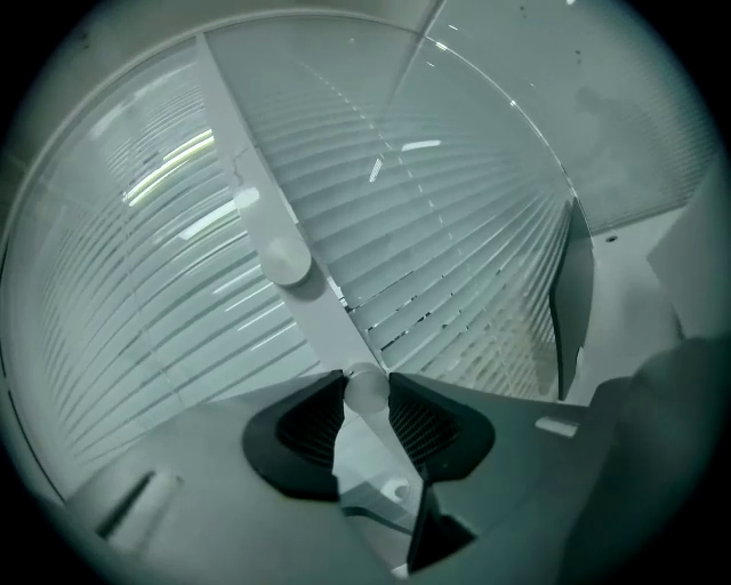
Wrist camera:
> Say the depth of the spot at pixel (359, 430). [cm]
11.9 cm
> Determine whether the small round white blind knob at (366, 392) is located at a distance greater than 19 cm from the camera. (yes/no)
No
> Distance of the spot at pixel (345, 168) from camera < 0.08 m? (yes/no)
No
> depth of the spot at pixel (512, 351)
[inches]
7.7 in
